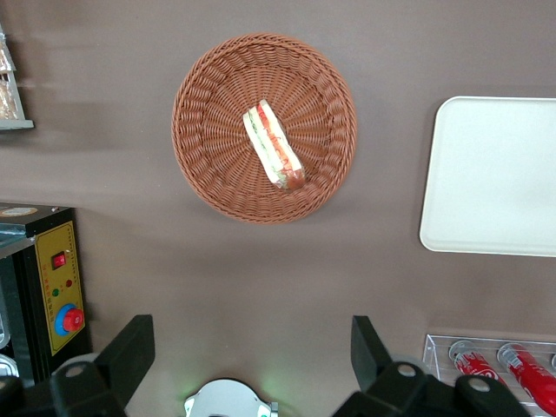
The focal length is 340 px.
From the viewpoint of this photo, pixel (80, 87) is 58.5cm away.
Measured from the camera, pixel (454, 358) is 64.9cm away.
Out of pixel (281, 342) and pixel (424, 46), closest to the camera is pixel (424, 46).
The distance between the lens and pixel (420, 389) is 9.6cm.
